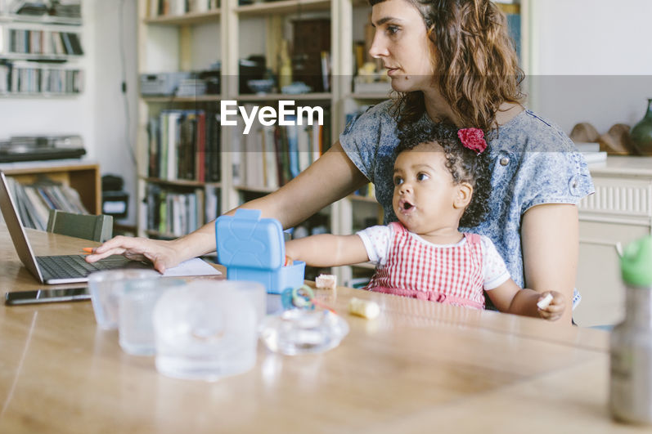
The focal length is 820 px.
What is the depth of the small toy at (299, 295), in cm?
117.8
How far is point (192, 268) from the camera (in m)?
1.499
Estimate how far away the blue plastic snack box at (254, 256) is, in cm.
121.2
